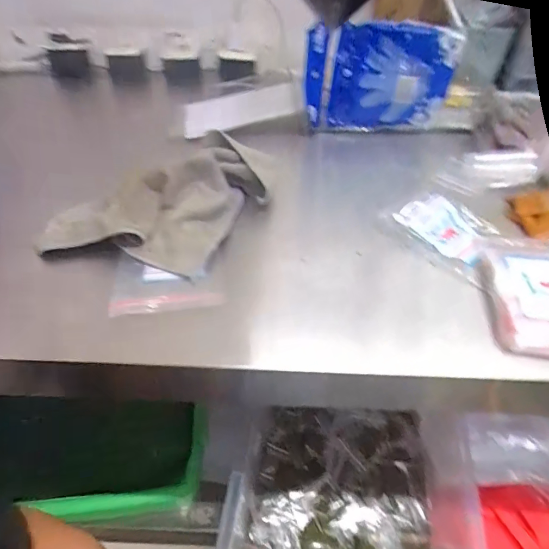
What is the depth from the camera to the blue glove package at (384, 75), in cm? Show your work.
Edges: (304, 65), (457, 65)
True size across the view ≈ 21.9 cm
Size in pixels = 457 − 304 = 153 px
Focal length ≈ 400 px
Depth = focal length × true size ÷ size in pixels = 400 × 21.9 ÷ 153 = 57.3 cm
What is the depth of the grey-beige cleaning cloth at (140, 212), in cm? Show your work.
Edges: (40, 255), (244, 146)
True size across the view ≈ 25.5 cm
Size in pixels = √((244 − 40)² + (255 − 146)²) = 231 px
Depth = focal length × true size ÷ size in pixels = 400 × 25.5 ÷ 231 = 44.2 cm
